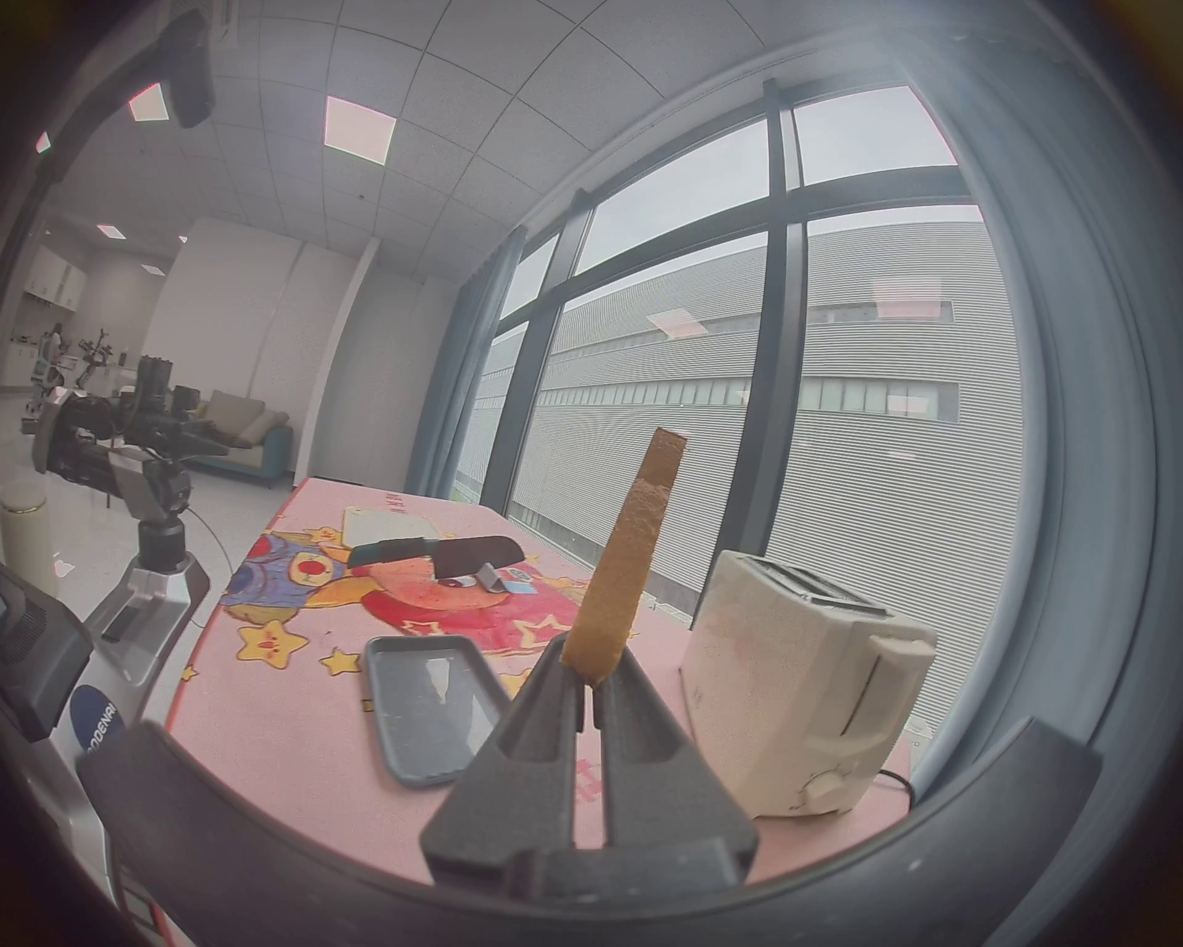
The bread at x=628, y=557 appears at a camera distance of 7.5 cm.
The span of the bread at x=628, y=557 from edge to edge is 1.2 cm.
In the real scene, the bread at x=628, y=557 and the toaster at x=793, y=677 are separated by 16.6 cm, point to point.
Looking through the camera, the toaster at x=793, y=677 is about 14.9 cm away.
